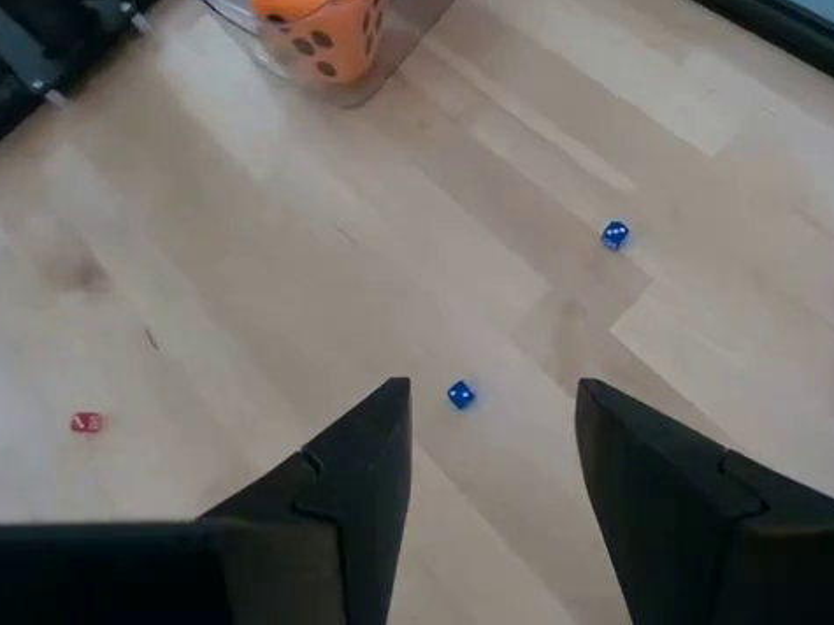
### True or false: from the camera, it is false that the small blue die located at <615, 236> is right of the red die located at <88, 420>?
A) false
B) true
A) false

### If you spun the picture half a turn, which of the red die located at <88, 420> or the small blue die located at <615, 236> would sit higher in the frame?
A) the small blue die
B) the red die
B) the red die

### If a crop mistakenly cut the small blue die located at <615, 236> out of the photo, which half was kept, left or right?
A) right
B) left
B) left

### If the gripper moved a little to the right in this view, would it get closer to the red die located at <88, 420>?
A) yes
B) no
B) no

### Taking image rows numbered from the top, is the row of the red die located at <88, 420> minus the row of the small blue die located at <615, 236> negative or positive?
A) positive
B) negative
A) positive

